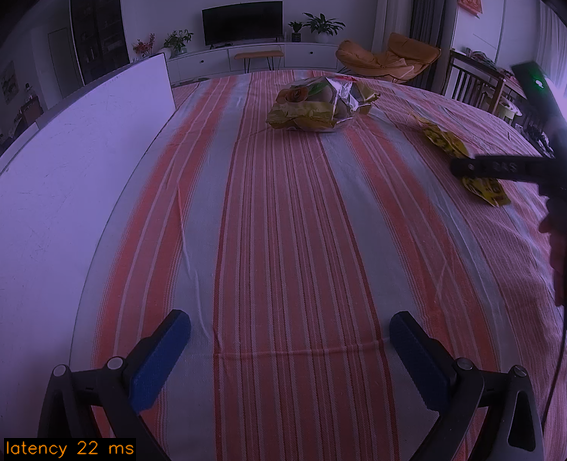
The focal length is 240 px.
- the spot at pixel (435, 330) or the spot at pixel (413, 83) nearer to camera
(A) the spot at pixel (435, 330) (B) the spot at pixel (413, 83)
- A
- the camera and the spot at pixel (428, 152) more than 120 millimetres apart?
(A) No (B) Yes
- B
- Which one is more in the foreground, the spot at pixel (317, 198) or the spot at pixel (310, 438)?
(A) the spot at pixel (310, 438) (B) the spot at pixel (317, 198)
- A
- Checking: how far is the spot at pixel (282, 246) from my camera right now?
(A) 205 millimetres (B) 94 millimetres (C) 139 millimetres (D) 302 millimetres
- C
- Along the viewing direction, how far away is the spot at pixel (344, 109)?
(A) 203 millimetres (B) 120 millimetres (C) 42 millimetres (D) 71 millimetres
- A
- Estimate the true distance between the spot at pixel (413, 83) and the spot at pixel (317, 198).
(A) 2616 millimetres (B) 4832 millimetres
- A
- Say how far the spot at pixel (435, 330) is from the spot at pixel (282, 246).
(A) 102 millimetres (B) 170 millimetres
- A
